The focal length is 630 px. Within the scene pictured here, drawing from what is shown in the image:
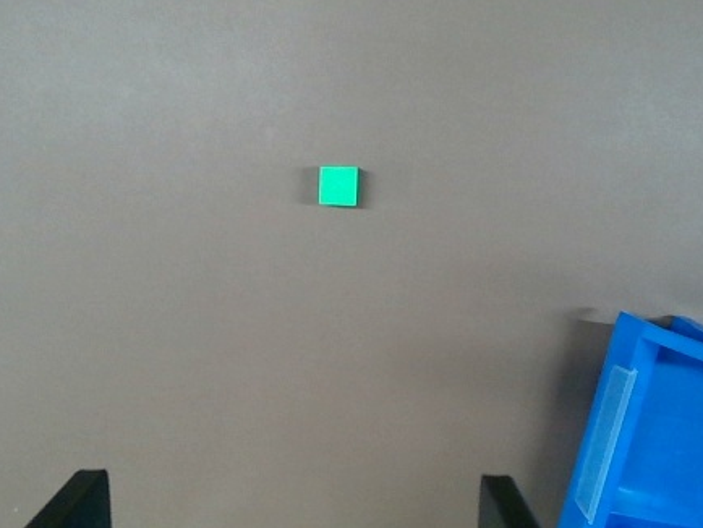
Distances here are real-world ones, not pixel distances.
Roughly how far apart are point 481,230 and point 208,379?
11.93 inches

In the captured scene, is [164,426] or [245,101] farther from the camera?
[164,426]

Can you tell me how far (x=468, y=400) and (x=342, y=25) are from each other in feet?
1.22

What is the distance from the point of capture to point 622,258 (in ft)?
1.92

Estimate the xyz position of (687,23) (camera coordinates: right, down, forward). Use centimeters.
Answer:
(29.4, -21.0, 55.7)

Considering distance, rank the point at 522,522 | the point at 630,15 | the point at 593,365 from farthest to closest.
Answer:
the point at 593,365
the point at 630,15
the point at 522,522

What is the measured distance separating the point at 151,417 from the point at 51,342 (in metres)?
0.12

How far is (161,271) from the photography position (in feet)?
1.98

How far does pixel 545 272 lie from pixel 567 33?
0.704 feet

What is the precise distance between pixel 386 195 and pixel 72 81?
12.23 inches

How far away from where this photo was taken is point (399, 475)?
62.9 cm

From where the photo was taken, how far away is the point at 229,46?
0.57 m

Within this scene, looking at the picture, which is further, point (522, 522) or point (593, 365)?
point (593, 365)

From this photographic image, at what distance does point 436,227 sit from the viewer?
0.59 m

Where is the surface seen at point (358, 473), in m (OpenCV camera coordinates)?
(0.007, 0.212, 0.630)

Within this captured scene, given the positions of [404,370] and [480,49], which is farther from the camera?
[404,370]

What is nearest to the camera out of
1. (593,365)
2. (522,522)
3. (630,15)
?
(522,522)

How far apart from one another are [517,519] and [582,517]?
20.47 inches

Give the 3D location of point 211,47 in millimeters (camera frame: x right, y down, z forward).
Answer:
(-127, -196, 569)

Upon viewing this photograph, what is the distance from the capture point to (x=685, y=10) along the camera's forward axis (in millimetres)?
555

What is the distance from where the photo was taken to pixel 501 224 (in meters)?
0.59

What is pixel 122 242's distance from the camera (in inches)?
23.66

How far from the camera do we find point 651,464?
2.033 ft
